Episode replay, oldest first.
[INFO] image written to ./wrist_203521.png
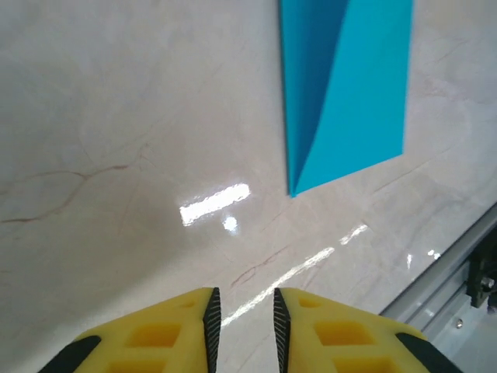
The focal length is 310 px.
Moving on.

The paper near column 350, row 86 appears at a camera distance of 14.2 cm.
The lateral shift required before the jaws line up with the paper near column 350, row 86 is 4.9 cm right.
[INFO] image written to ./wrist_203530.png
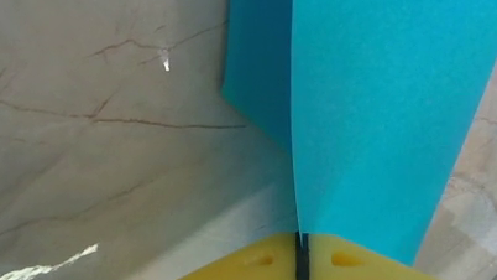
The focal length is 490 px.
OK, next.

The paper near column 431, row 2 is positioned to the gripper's right.
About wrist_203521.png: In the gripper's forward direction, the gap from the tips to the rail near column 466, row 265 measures 16.6 cm.
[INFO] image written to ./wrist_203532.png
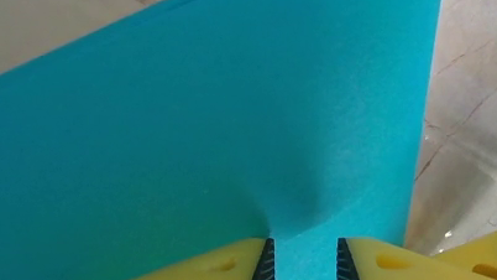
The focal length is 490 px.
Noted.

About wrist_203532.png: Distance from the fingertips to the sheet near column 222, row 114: 4.2 cm.
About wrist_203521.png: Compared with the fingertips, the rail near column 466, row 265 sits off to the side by 22.0 cm right.
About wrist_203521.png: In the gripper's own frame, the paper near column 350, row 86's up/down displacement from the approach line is 5.2 cm up.
